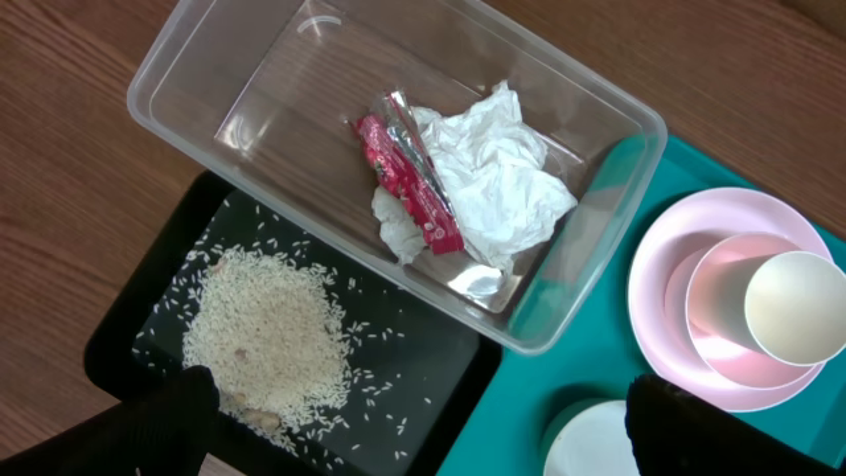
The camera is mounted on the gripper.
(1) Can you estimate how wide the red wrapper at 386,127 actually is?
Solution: 4 cm
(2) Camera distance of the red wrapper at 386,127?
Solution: 32 cm
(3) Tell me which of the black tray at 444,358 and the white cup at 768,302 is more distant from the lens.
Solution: the black tray
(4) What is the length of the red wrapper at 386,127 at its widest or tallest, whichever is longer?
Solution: 12 cm
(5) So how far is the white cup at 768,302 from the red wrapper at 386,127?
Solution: 29 cm
